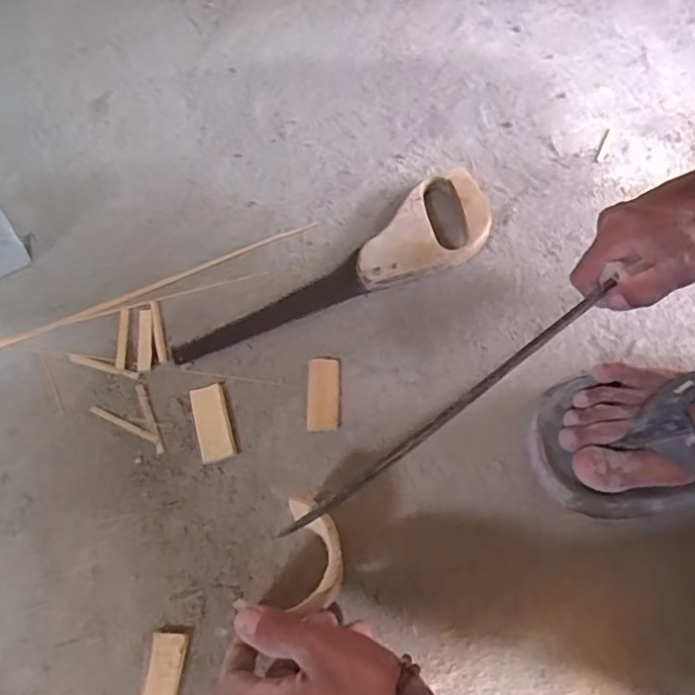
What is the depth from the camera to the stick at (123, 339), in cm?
49.8
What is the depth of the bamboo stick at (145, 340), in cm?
49.4
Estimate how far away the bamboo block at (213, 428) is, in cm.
46.1
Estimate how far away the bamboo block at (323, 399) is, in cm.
47.6
